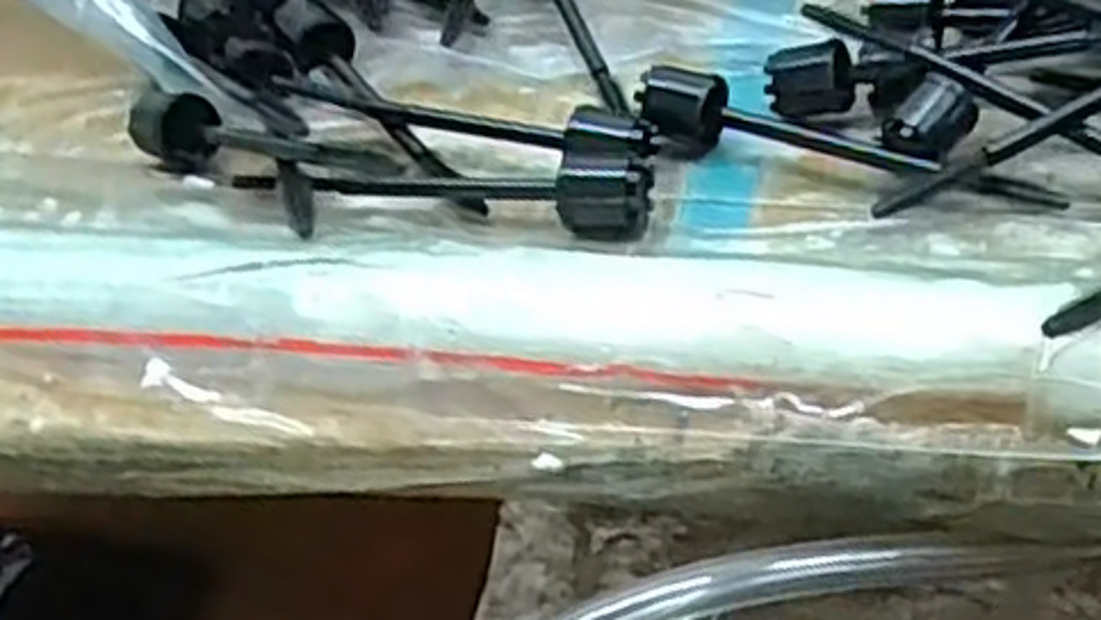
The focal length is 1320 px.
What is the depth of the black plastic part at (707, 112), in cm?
26.0
